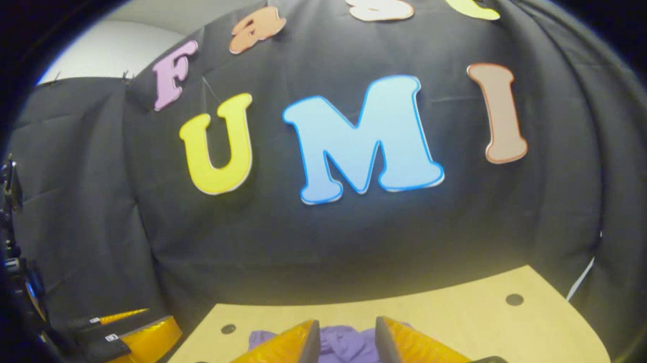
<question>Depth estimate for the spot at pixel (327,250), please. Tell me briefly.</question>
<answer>That's 61.3 cm.</answer>
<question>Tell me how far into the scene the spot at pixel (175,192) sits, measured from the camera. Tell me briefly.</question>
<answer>Close to 70.6 cm.</answer>
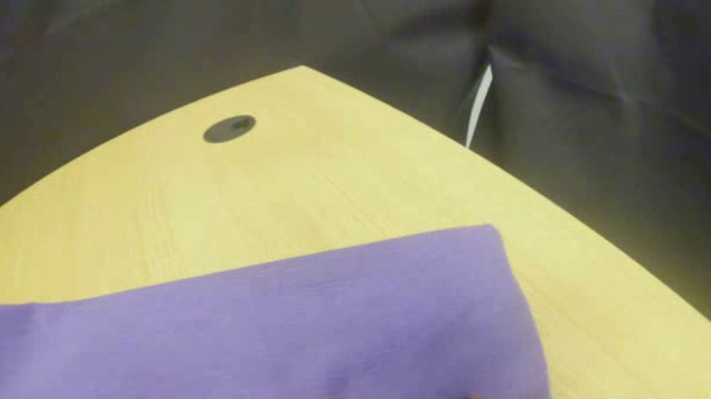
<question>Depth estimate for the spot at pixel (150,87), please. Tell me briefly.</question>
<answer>That's 46.6 cm.</answer>
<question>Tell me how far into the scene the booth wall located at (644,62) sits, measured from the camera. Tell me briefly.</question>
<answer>Close to 32.5 cm.</answer>
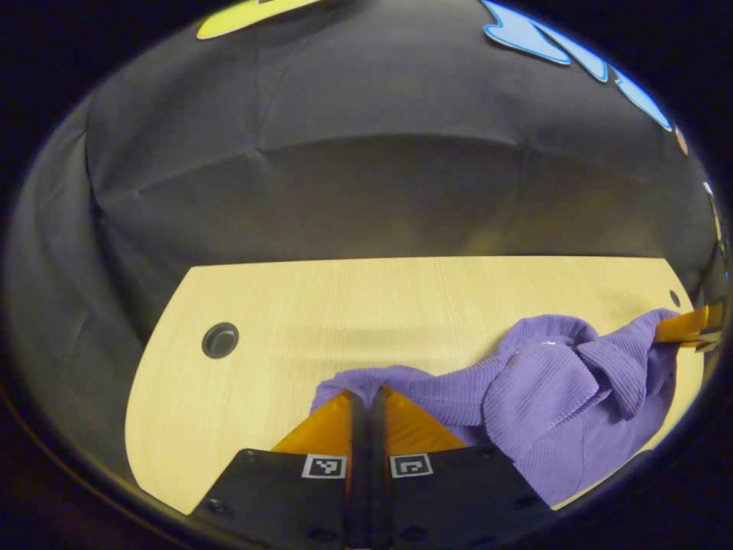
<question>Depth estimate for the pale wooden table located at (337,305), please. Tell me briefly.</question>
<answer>That's 33.7 cm.</answer>
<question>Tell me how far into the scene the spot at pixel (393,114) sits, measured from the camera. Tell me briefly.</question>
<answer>Close to 20.5 cm.</answer>
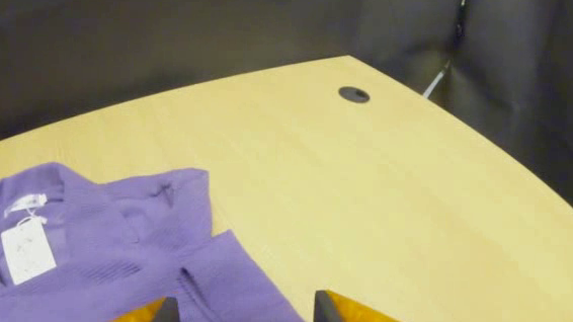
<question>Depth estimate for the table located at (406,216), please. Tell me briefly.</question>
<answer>That's 35.3 cm.</answer>
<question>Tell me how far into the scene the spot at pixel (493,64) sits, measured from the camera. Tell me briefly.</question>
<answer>Close to 66.8 cm.</answer>
